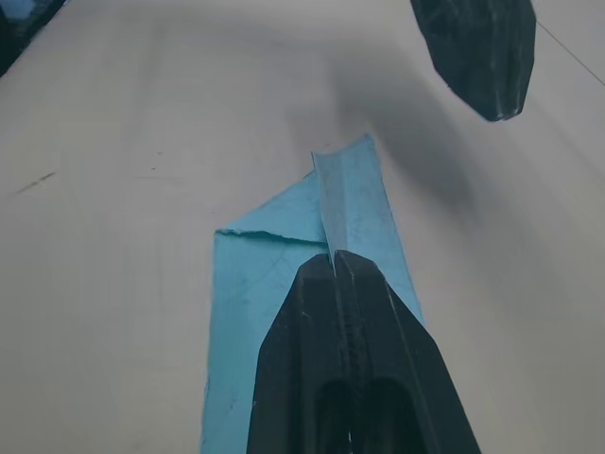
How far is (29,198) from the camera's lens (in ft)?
0.428

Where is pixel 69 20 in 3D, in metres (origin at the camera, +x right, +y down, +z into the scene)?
(-0.132, -0.115, 0.207)

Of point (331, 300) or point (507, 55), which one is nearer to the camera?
point (331, 300)

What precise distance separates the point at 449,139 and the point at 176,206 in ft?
0.482

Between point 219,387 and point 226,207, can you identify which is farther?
point 226,207

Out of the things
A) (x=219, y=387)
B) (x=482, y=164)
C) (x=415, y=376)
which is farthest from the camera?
(x=482, y=164)

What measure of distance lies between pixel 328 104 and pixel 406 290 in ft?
0.375

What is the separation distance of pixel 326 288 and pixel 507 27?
3.88 inches

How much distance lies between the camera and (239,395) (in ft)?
0.321

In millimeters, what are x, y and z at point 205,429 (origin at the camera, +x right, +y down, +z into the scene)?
(-25, 53, 95)

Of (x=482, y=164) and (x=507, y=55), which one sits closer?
(x=507, y=55)

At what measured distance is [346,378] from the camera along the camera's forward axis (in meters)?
0.058

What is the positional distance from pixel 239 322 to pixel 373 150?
109mm

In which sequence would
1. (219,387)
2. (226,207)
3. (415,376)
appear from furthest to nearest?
(226,207) > (219,387) > (415,376)

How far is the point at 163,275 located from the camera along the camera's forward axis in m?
0.119

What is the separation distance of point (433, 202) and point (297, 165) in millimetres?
63

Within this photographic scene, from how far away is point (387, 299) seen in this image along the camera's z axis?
0.233ft

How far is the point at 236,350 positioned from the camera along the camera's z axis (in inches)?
4.11

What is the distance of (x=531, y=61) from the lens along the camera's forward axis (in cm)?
12.0

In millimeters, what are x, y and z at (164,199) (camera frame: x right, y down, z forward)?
(-52, -9, 138)

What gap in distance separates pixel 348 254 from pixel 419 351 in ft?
0.097

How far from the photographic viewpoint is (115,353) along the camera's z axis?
103mm

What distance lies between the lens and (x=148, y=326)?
10.8cm
